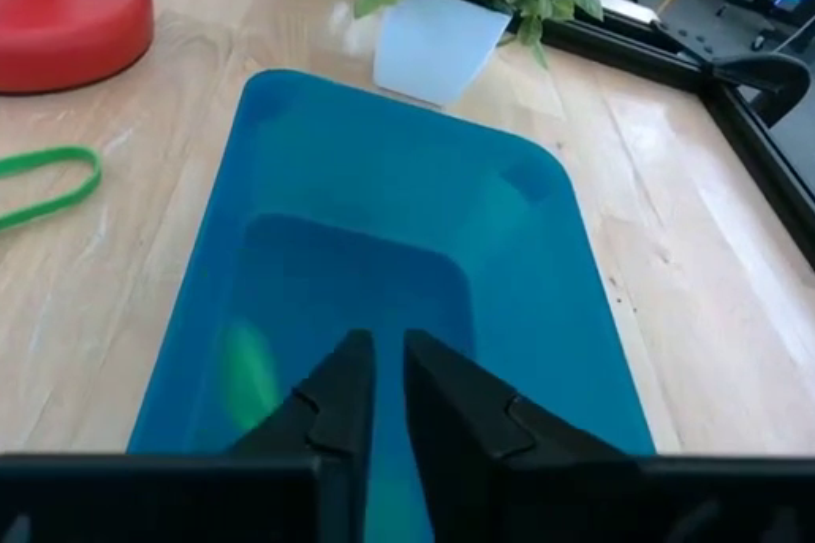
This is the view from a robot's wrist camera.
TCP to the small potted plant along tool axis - 20.2cm
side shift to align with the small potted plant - 4.9cm to the right
